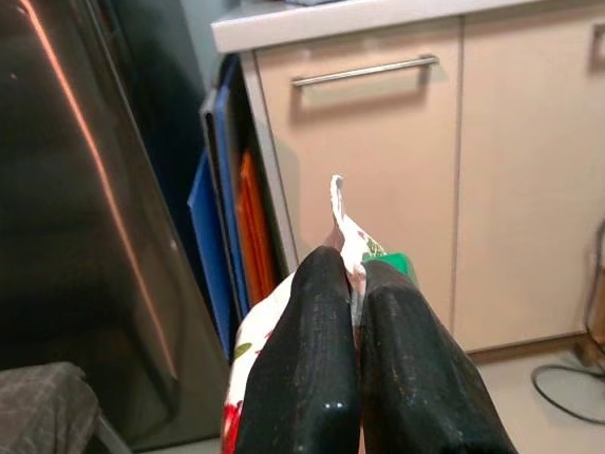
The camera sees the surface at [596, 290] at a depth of 84.1 centimetres.
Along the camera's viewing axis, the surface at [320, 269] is 8.2 centimetres out.
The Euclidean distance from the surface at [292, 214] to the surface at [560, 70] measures 43.9 centimetres.
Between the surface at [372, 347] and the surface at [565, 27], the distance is 66.5 centimetres.
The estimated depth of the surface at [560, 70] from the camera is 59.3 centimetres.
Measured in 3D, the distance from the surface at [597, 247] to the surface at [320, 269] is 88.6 centimetres.
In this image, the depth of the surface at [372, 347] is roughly 6.8 centimetres.
